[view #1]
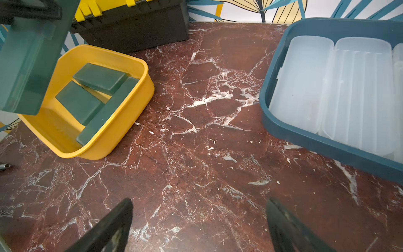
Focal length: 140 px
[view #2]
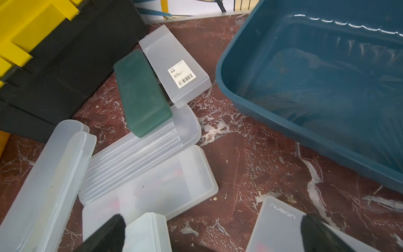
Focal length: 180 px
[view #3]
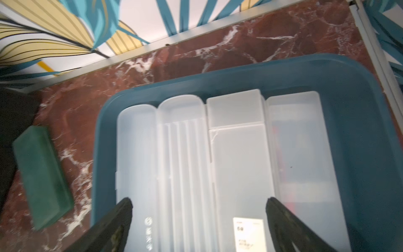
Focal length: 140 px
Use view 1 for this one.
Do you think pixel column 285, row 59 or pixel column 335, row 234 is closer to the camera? Pixel column 335, row 234.
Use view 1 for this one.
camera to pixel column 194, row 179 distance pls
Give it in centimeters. Approx. 25.9 cm.
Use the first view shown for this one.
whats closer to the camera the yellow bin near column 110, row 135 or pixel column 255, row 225 Pixel column 255, row 225.
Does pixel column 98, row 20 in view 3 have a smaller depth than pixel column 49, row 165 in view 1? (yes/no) Yes.
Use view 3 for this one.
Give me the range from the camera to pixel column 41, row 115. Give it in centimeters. Approx. 35.1 cm.
